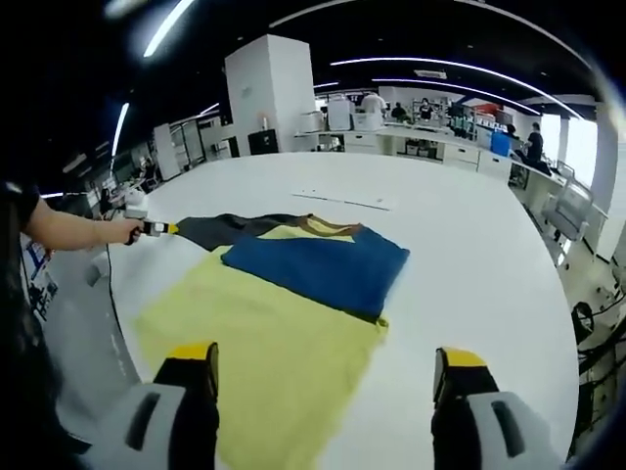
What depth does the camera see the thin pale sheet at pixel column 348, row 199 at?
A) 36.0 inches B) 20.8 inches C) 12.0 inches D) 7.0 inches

B

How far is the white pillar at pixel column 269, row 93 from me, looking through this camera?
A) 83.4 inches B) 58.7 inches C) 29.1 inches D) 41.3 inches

A

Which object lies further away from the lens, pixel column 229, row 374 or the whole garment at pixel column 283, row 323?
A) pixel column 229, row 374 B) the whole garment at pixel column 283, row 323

B

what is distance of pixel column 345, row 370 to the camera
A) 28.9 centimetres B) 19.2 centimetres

B

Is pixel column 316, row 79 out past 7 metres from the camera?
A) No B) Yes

A

